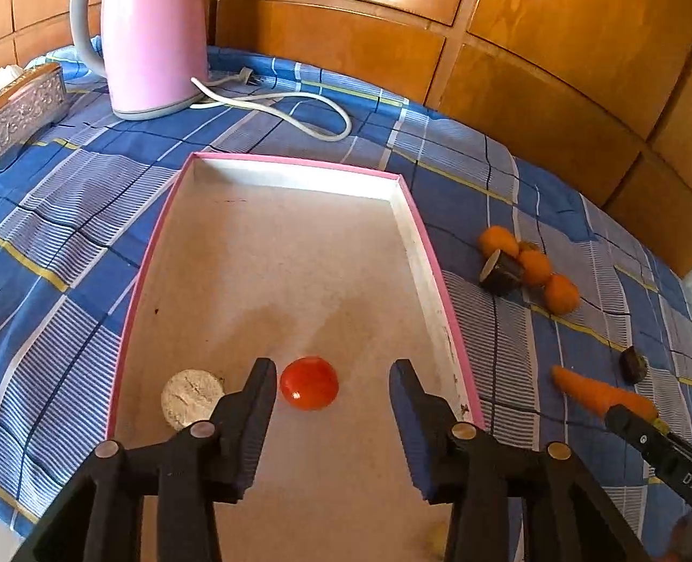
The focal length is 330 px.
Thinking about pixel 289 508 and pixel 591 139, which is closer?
pixel 289 508

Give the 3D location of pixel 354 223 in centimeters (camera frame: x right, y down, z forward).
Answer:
(0.7, -4.7, 27.1)

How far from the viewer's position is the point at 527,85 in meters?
0.38

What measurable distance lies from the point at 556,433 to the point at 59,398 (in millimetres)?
341

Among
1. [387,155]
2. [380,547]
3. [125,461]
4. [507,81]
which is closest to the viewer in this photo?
[125,461]

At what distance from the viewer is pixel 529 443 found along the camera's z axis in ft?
0.61

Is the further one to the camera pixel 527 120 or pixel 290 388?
pixel 527 120

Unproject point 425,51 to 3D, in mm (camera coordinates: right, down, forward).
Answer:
(120, -335, 389)

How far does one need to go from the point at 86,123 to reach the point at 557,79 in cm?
68.1

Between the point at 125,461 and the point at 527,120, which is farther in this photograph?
the point at 527,120

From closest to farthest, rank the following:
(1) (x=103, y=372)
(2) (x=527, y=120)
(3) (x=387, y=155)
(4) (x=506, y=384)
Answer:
(1) (x=103, y=372)
(4) (x=506, y=384)
(3) (x=387, y=155)
(2) (x=527, y=120)

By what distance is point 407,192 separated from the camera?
10.64 inches

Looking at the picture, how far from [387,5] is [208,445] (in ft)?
1.71

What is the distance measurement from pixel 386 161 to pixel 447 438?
0.32 metres

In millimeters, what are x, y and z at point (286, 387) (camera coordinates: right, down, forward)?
(-29, 53, 156)

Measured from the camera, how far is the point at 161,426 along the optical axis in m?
0.14

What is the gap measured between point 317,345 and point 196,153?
0.18m

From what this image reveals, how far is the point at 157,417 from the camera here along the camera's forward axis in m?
0.14

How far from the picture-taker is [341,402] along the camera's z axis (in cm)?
17.9

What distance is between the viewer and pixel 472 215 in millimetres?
337

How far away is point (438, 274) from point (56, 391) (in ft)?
0.87

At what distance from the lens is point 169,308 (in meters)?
0.18

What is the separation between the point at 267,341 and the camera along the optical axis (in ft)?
0.62
